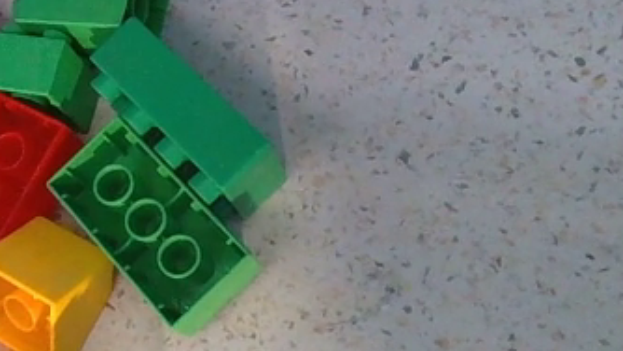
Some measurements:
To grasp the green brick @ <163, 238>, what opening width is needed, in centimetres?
3.1 cm
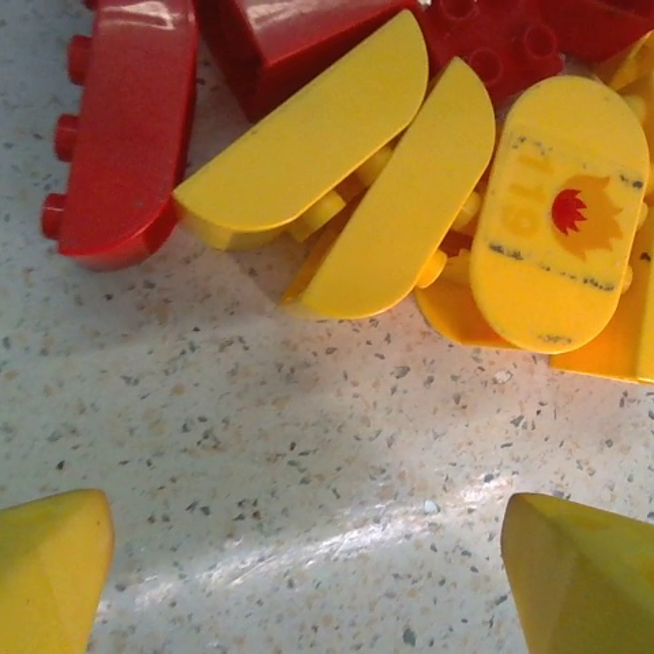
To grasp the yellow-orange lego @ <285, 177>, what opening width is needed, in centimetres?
2.3 cm
